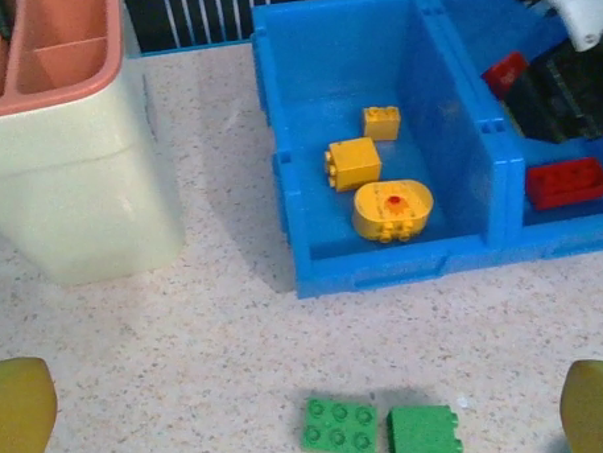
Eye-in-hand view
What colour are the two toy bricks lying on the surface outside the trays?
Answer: The two toy bricks outside the trays are green.
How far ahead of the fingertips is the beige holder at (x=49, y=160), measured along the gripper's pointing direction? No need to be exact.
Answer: 8 inches
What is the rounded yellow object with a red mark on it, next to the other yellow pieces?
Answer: It is a toy building brick with rounded ends.
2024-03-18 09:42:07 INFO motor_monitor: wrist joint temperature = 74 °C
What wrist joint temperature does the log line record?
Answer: The log line records a wrist joint temperature of 74 °C.
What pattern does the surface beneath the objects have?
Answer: Fine speckles
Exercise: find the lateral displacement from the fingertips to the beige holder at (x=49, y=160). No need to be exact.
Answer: 6 inches left
